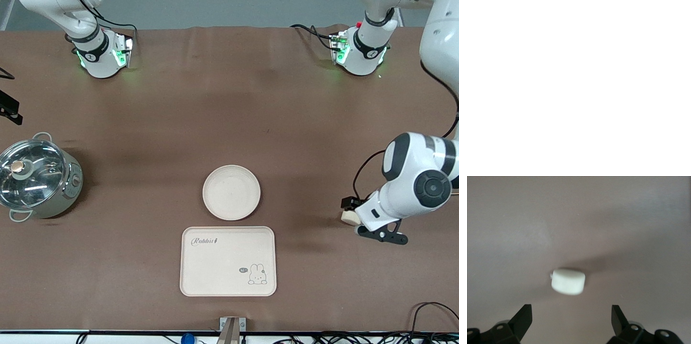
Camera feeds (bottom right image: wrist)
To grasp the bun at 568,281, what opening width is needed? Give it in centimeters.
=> 6.5
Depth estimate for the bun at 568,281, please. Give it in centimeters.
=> 24.1
